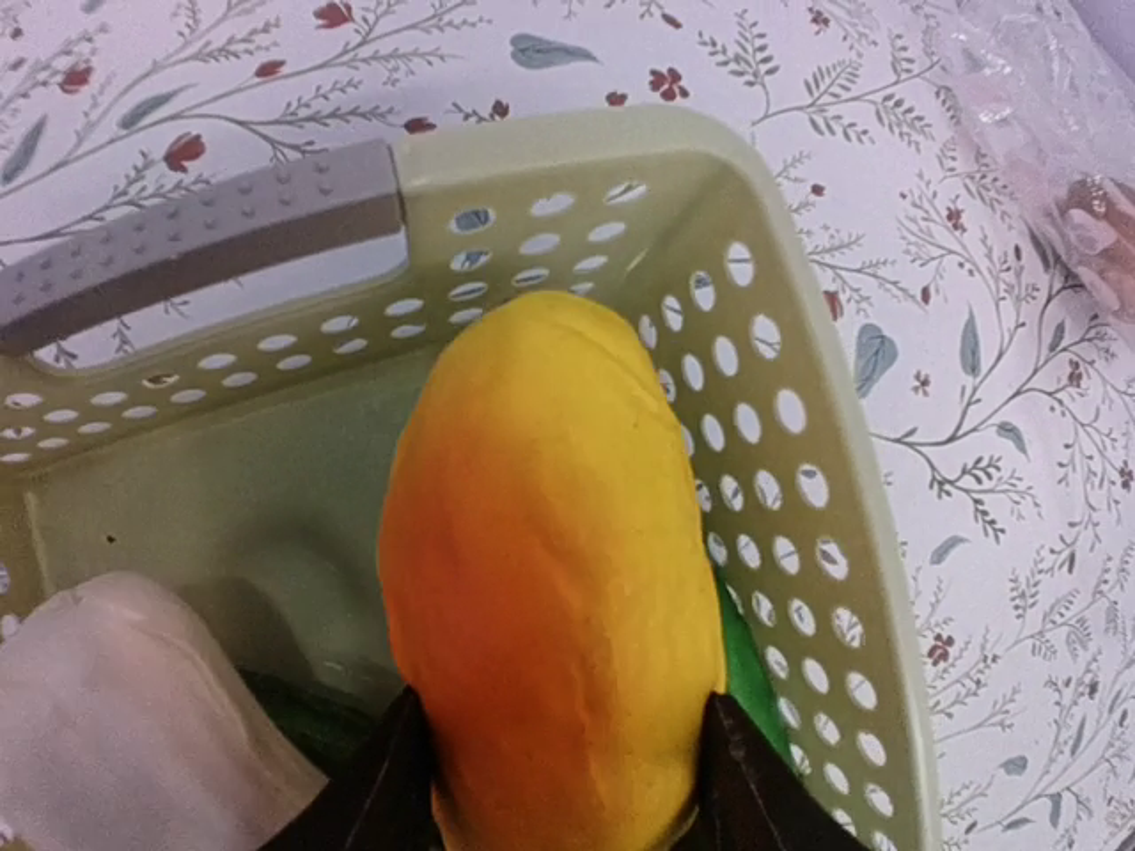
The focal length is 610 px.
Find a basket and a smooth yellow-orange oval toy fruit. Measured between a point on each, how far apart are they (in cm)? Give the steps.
Basket: pixel (215, 465), depth ≈ 14.6 cm
Smooth yellow-orange oval toy fruit: pixel (545, 571), depth ≈ 7.6 cm
Gap across the image ≈ 9.2 cm
Depth gap = 14.6 - 7.6 = 7.0 cm
Straight-line distance = √(gap across the image² + depth gap²) = √(9.2² + 7.0²) = 11.6 cm
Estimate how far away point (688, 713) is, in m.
0.08
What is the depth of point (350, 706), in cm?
14.3
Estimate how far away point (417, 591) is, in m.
0.08
